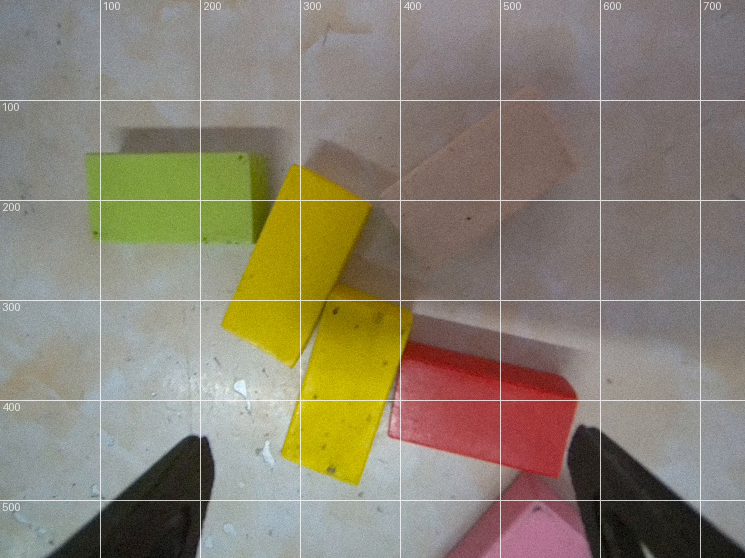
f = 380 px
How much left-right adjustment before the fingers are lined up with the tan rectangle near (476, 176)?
Right 28 mm
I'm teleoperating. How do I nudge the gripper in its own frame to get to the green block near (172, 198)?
Left 77 mm, then up 41 mm, then forward 61 mm
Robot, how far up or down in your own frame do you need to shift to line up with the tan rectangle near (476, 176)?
Up 48 mm
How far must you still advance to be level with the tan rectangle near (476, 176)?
61 mm
